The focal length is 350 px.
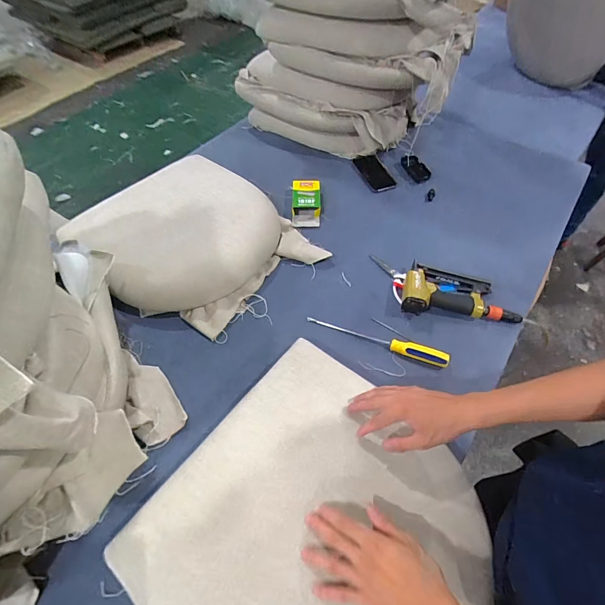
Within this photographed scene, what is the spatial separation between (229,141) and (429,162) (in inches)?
25.43

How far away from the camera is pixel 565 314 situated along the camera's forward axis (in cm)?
163.5

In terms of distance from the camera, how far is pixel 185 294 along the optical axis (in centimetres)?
75.2

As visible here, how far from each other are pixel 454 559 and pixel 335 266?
0.588m

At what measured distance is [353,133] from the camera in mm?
1048

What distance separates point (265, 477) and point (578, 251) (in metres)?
2.001

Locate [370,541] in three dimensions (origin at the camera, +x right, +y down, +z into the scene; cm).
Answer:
(8.4, 29.4, 42.8)

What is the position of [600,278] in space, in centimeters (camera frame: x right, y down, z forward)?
(146.6, -11.9, 171.1)

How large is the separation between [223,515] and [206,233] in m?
0.570

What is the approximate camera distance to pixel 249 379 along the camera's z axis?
700 millimetres

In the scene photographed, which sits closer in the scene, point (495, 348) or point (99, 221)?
point (495, 348)

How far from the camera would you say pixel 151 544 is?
476mm

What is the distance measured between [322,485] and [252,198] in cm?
68.5

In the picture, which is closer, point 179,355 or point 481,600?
point 481,600

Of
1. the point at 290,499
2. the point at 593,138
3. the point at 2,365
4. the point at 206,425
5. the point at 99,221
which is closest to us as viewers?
the point at 2,365

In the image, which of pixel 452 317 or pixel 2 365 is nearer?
pixel 2 365

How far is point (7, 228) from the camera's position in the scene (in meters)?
0.379

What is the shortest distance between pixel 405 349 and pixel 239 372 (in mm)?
337

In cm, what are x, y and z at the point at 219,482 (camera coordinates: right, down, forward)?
(-12.4, 27.0, 52.2)

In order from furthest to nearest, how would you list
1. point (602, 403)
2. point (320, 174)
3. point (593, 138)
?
point (593, 138)
point (320, 174)
point (602, 403)

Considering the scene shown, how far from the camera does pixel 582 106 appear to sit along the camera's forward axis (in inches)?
54.30

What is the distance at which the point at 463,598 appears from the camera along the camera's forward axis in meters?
0.442

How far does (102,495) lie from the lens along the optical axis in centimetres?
50.2
